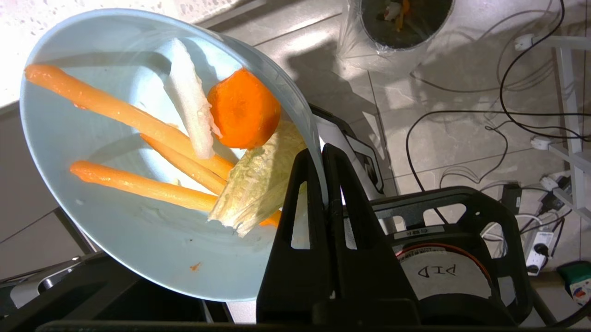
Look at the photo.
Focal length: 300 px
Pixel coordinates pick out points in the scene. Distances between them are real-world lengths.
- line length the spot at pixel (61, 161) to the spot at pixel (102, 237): 5.1 centimetres
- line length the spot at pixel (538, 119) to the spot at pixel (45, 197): 155.3 centimetres
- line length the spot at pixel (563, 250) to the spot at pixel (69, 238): 175.0 centimetres
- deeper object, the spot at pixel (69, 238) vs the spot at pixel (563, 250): the spot at pixel (563, 250)
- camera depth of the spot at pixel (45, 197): 85.8 centimetres
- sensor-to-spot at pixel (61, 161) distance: 17.3 centimetres
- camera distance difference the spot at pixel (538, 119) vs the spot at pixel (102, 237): 78.2 centimetres
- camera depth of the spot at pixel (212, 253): 20.7 centimetres
